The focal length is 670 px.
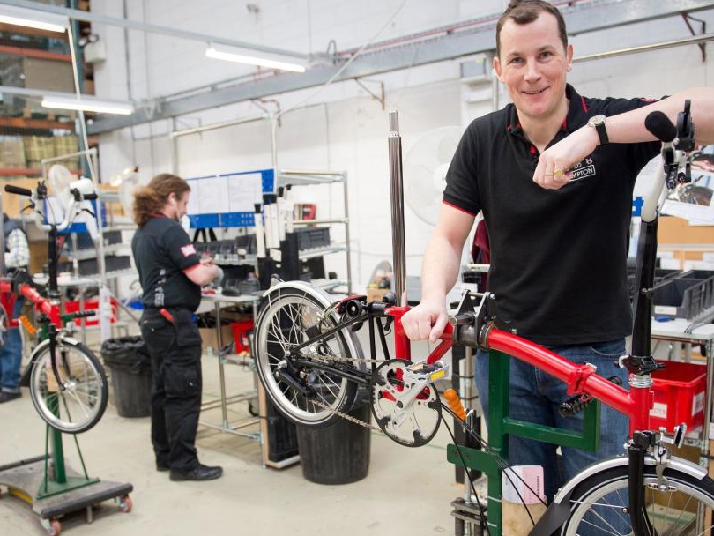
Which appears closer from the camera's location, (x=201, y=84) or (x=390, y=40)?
(x=390, y=40)

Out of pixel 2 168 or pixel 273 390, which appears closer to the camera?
pixel 273 390

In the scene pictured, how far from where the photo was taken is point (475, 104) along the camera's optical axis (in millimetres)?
6093

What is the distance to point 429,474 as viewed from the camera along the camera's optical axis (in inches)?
142

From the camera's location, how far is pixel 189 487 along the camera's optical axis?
140 inches

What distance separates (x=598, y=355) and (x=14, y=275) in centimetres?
365

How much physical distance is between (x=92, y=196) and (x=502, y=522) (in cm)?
256

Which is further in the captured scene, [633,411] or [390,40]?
[390,40]

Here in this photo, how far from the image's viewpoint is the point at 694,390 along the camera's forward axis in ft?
7.86

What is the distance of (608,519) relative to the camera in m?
1.35

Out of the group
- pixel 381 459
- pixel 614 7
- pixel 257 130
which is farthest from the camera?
pixel 257 130

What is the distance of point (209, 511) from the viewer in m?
3.25

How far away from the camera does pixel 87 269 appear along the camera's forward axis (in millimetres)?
7006

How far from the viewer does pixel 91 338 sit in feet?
25.9

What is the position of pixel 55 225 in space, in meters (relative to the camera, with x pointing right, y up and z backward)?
(-1.43, 0.20, -3.15)

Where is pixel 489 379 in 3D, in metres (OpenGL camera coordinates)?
(0.28, -0.24, -1.41)

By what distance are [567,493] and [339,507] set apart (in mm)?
2113

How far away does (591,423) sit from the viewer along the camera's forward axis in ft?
4.29

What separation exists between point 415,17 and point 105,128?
560 cm

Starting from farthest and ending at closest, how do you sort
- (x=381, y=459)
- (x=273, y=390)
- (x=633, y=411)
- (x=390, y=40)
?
(x=390, y=40), (x=381, y=459), (x=273, y=390), (x=633, y=411)

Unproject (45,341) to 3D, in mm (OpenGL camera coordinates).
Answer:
(-1665, -394, -3541)

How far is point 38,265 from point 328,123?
4047 millimetres

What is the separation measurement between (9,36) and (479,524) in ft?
31.6
